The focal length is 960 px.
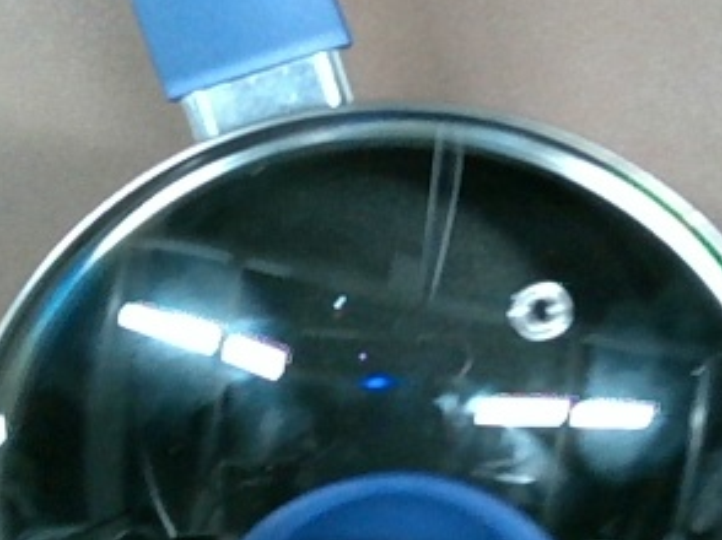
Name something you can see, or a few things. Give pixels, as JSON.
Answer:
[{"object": "glass lid", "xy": [396, 349]}]

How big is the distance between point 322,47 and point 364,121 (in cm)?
2.1

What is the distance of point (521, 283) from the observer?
173 millimetres

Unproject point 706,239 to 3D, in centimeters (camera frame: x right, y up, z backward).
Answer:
(6.3, 0.6, -16.7)

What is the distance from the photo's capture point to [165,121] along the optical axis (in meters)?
0.264

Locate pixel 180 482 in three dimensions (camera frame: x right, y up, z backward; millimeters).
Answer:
(-33, -39, -179)

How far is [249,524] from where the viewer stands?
174 millimetres

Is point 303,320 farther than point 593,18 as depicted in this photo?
No

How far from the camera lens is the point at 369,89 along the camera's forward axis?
260 millimetres

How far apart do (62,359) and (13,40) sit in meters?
0.123

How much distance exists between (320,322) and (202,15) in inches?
2.36

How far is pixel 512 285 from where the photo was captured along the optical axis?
6.83 inches

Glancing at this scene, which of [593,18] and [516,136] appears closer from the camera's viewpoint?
[516,136]

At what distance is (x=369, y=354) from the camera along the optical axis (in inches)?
6.84

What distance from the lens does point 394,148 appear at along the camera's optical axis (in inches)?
6.83

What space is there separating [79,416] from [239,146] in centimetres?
5.7

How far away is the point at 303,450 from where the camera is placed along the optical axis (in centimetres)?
17.4
